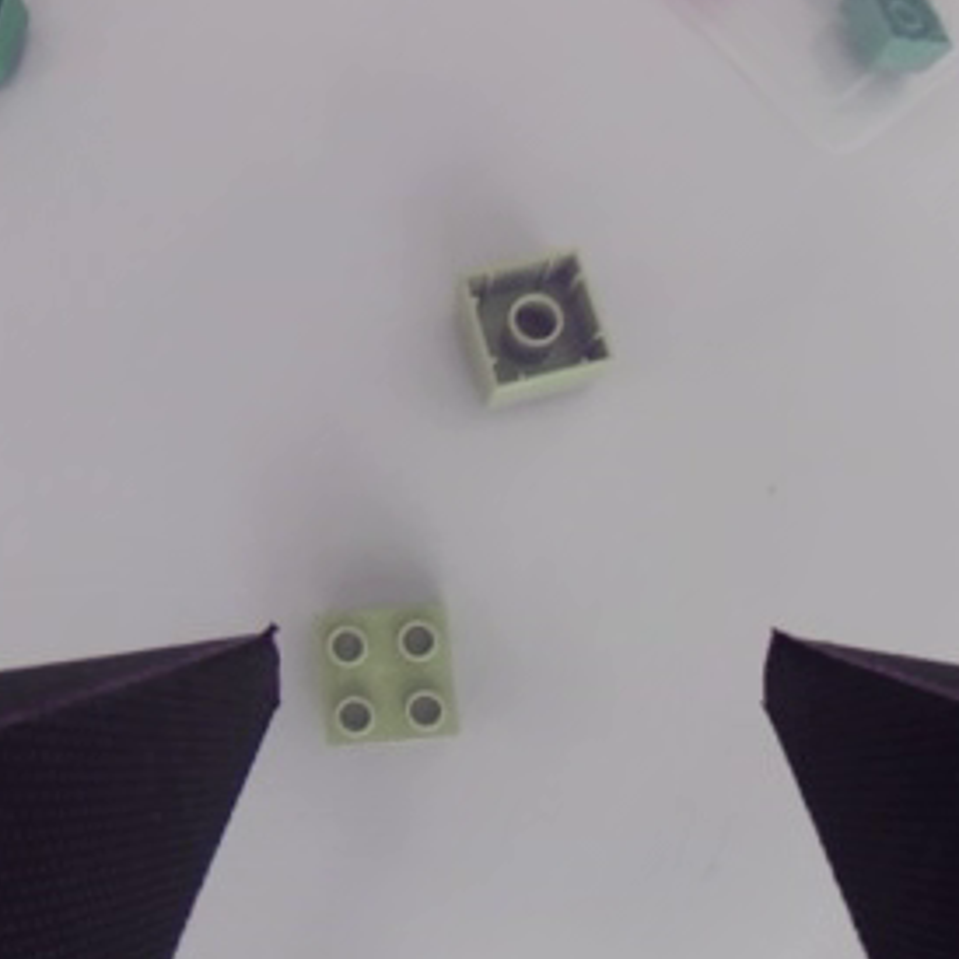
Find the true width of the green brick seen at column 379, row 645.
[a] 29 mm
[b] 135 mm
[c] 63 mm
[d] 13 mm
[a]
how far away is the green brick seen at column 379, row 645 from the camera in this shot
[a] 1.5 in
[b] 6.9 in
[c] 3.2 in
[b]
